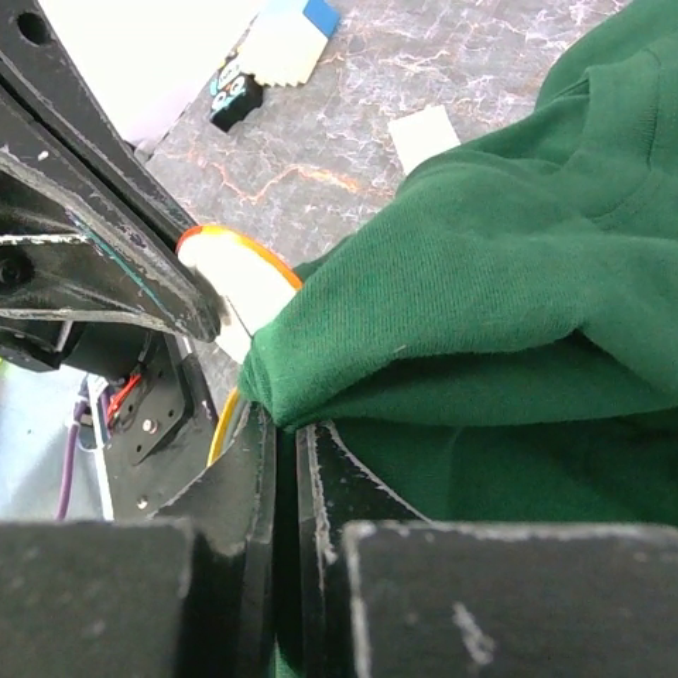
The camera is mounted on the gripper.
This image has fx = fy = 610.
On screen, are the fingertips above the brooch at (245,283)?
No.
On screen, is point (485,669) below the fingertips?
Yes.
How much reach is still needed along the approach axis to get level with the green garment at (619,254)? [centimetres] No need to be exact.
3 cm.
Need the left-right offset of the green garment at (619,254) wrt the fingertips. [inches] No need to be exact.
3 in to the right.
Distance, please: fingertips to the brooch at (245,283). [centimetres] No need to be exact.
roughly 4 cm
